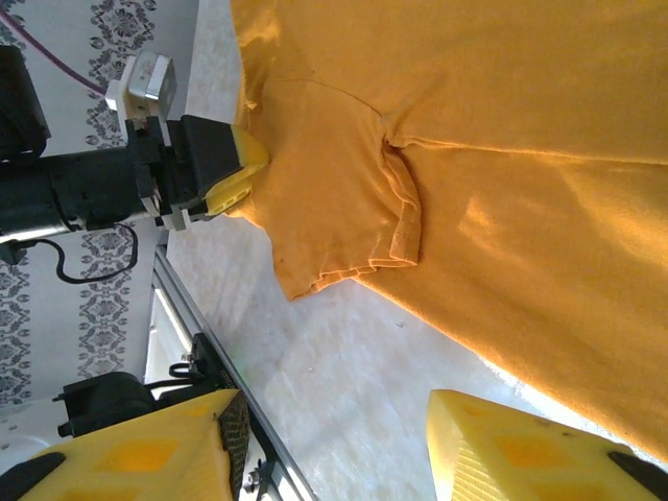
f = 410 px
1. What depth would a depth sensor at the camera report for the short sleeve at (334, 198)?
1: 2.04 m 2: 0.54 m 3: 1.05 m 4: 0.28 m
4: 0.28 m
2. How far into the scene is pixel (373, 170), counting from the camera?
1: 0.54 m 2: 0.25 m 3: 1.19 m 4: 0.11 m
2: 0.25 m
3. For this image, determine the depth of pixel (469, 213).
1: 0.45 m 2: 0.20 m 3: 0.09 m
2: 0.20 m
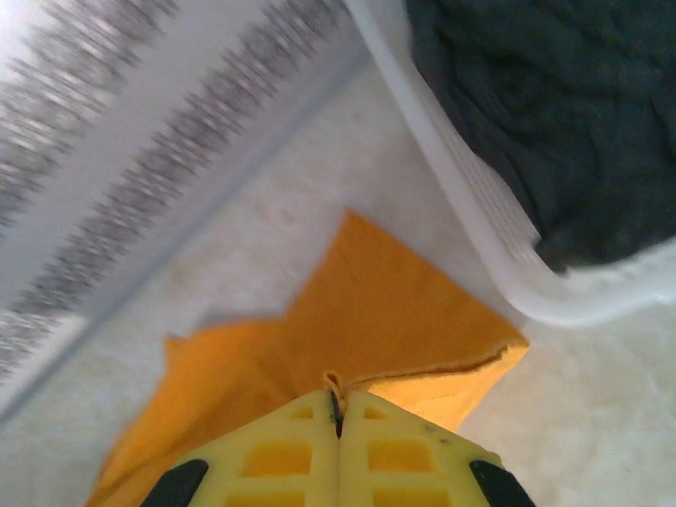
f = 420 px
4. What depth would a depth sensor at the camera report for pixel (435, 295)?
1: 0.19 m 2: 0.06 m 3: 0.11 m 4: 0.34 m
4: 0.34 m
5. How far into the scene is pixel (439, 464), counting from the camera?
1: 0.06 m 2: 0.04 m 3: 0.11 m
1: 0.06 m
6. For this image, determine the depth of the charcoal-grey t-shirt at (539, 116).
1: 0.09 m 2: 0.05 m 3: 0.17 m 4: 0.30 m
4: 0.30 m
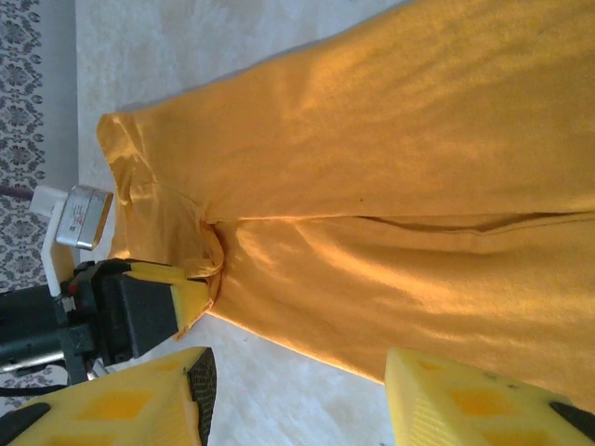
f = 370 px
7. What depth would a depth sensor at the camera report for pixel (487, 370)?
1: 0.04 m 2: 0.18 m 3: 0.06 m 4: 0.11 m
2: 0.18 m
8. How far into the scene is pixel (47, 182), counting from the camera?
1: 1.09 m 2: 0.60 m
2: 0.60 m
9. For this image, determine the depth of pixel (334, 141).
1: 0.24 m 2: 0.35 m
1: 0.24 m
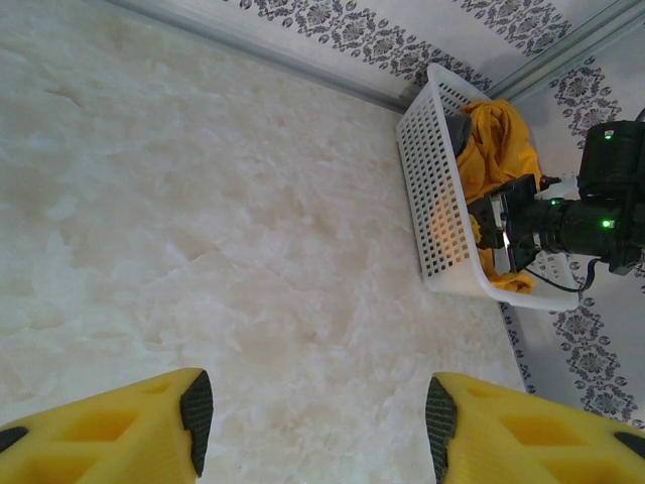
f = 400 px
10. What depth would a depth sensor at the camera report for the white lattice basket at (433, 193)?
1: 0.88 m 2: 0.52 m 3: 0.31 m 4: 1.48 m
2: 0.52 m
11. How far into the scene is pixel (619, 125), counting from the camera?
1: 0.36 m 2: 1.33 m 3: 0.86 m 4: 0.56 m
1: 0.36 m
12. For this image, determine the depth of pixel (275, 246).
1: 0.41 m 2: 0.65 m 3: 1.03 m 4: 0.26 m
1: 0.41 m
